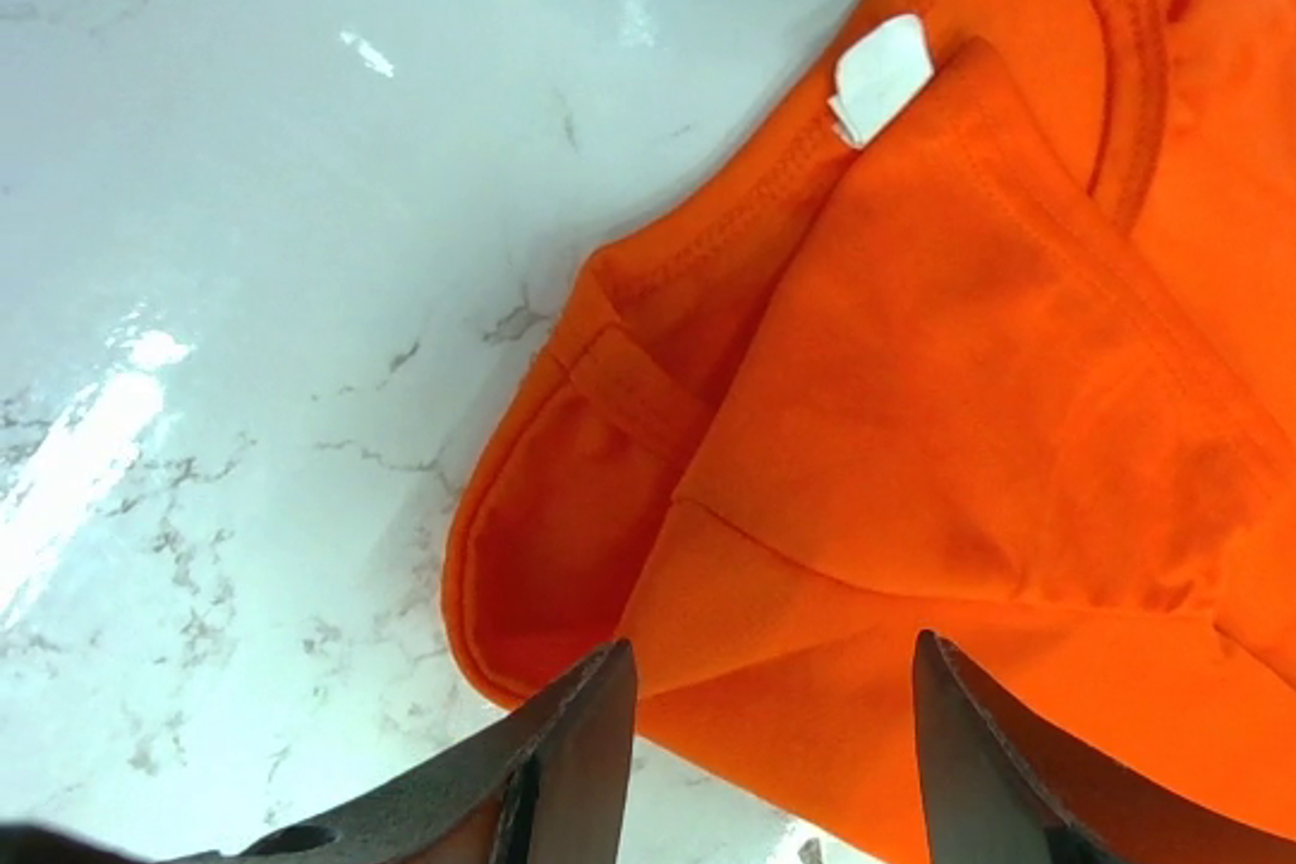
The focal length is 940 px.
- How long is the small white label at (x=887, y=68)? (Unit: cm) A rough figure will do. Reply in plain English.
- Judging from the image, the small white label at (x=887, y=68) is about 3 centimetres long.
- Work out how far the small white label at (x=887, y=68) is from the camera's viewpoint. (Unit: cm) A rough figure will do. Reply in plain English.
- In this image, the depth of the small white label at (x=887, y=68) is roughly 20 centimetres.
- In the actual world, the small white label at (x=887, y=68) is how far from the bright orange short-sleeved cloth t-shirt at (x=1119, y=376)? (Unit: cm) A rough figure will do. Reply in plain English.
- In the real scene, the small white label at (x=887, y=68) and the bright orange short-sleeved cloth t-shirt at (x=1119, y=376) are separated by 10 centimetres, point to point.
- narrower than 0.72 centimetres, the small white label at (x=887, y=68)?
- no
